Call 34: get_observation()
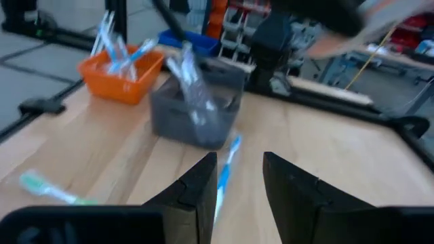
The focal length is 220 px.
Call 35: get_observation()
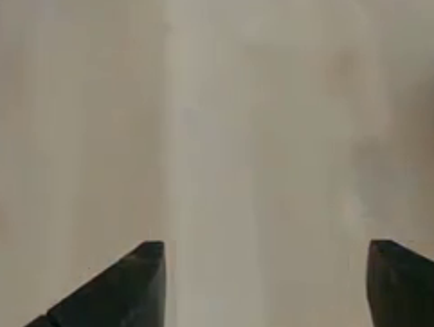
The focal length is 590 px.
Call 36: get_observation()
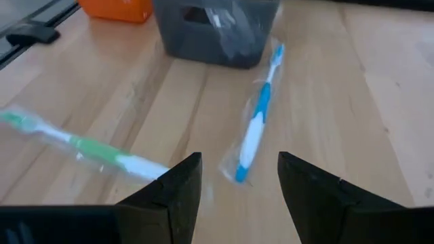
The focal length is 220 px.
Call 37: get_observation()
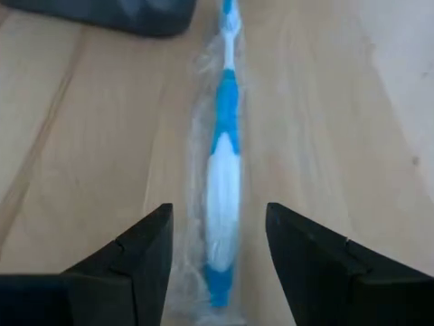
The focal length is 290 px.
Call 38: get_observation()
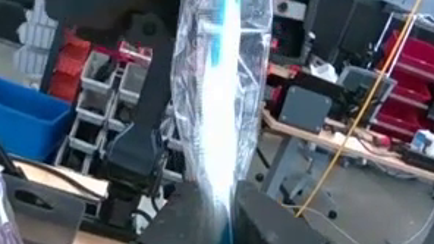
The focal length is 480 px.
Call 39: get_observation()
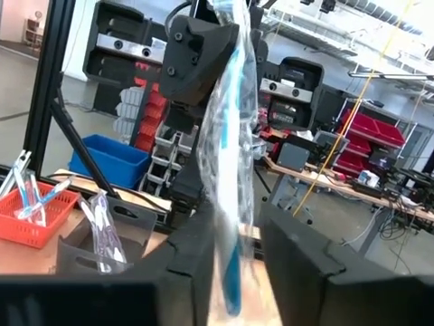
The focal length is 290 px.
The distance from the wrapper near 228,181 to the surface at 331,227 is 3.85 meters.
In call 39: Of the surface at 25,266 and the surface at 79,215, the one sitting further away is the surface at 79,215.
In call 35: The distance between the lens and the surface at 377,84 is 0.37 meters.
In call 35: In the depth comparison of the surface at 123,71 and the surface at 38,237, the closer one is the surface at 38,237.
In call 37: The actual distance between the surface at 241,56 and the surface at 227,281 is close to 0.14 meters.
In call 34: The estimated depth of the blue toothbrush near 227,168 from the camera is 0.33 meters.
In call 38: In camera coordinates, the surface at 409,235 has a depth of 3.81 meters.
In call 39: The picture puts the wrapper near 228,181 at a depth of 0.11 meters.
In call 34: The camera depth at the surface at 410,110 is 2.55 meters.
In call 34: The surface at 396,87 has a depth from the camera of 3.62 meters.
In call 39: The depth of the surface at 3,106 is 3.43 meters.
